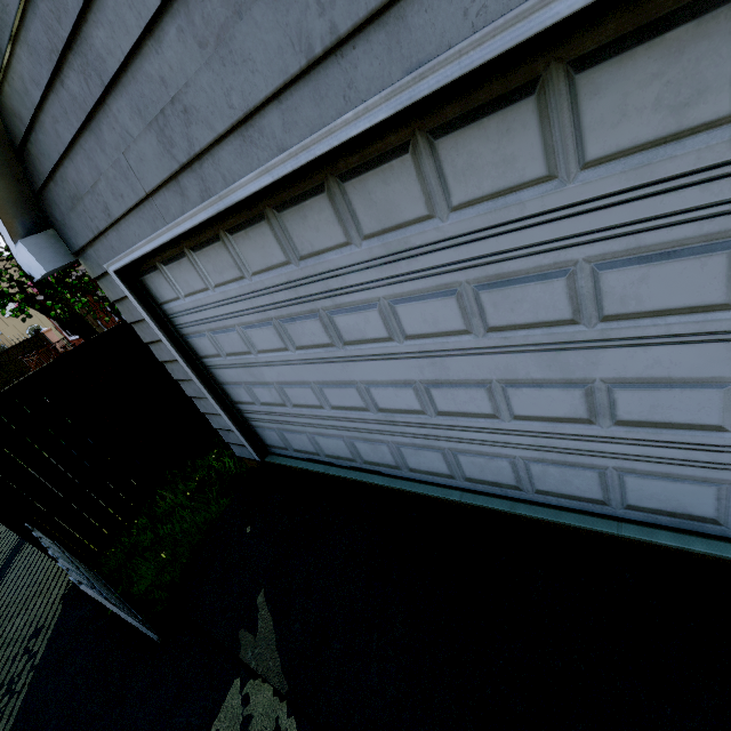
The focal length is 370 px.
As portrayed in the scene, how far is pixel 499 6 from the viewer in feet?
3.45

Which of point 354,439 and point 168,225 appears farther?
point 354,439

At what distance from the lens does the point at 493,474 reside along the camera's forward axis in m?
2.58

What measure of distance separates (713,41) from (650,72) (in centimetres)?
13

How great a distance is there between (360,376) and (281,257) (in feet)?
3.17

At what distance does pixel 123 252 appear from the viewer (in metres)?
2.93

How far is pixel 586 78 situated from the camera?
1149mm

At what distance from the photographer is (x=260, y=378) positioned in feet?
11.1

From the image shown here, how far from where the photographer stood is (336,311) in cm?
235

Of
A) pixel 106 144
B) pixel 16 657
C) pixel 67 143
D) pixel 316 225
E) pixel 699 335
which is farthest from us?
pixel 16 657

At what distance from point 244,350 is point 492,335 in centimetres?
217

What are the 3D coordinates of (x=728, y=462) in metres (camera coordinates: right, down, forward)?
(1.68, 0.45, 1.69)

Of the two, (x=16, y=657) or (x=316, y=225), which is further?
(x=16, y=657)

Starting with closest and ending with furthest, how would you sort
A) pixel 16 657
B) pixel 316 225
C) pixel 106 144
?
1. pixel 316 225
2. pixel 106 144
3. pixel 16 657

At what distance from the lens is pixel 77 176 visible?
2.65 m

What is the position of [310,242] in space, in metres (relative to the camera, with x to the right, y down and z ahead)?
(-0.32, -0.71, 2.11)

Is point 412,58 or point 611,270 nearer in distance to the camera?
point 412,58

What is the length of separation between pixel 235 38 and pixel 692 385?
7.82 ft

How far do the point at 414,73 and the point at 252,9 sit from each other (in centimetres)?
71

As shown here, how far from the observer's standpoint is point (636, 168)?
1.22 metres

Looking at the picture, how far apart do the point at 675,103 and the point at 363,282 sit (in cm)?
141

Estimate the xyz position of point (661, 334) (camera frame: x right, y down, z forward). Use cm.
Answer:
(121, -13, 149)

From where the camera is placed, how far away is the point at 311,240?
209 centimetres
